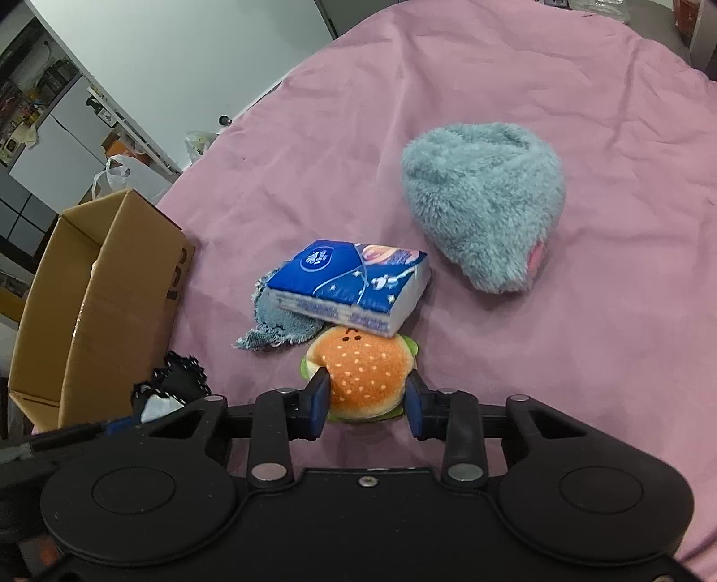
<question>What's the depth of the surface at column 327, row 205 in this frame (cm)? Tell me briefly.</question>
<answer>The depth is 23.9 centimeters.</answer>
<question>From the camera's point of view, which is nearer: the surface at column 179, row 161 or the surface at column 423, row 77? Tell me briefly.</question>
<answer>The surface at column 423, row 77 is nearer the lens.</answer>
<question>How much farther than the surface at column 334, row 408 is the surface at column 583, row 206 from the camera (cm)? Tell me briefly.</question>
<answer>Close to 3.5 centimeters.</answer>
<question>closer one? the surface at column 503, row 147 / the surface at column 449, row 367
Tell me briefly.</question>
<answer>The surface at column 503, row 147 is in front.</answer>
